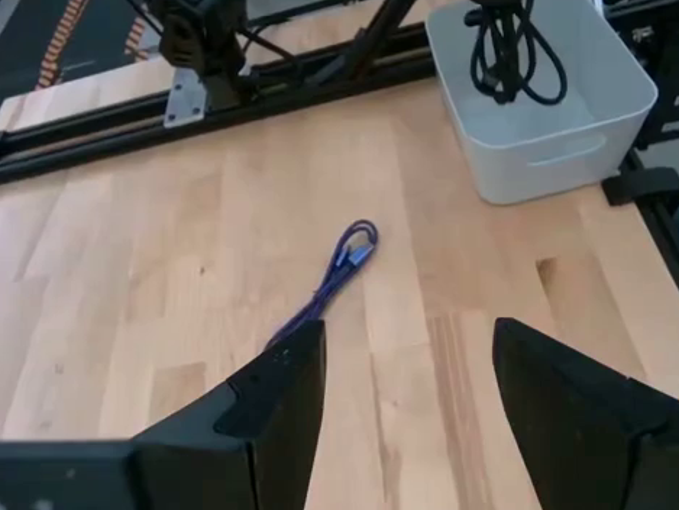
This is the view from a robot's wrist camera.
What distance is the spot at <411, 144> from the camera at?
~18.4 in
What distance is the spot at <307, 197> from the camera at?
~18.4 in
What distance is the spot at <268, 417> from the camera at?
~2.5 in
What distance is the spot at <410, 90> from the camera at?
~20.0 in
